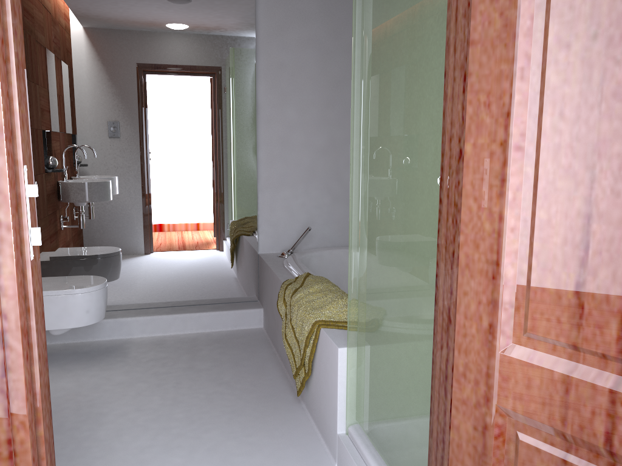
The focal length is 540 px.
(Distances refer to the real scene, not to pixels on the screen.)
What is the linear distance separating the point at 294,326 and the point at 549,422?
1.66 metres

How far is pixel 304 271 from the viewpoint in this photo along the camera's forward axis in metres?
2.93

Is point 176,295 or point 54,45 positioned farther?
point 176,295

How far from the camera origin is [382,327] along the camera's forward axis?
65.1 inches

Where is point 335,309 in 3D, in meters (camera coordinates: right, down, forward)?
(0.10, 0.31, 2.21)

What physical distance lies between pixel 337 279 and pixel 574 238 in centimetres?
282

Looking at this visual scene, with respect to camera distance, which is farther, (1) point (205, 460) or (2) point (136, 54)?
(2) point (136, 54)

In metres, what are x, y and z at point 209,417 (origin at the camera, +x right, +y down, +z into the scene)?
(-0.44, 0.80, 2.32)

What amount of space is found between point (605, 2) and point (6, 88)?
80cm

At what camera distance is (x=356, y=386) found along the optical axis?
1.91m

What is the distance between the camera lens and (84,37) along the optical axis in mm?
3113

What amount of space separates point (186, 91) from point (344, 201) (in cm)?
125

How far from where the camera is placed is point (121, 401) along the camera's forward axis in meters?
2.46

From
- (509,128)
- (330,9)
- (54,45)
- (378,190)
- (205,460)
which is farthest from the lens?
(330,9)

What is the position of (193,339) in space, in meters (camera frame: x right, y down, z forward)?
(-0.71, 0.65, 3.26)

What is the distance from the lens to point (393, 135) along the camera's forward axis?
1524 millimetres

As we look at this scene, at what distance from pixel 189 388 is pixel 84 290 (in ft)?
2.43

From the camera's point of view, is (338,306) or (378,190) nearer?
(378,190)

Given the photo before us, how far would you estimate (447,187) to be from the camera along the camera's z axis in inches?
38.4

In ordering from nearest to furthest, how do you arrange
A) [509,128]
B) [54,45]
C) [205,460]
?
[509,128]
[205,460]
[54,45]

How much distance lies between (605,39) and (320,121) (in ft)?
9.57

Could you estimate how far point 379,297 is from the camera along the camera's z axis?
167 cm

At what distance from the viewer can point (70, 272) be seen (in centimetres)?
329
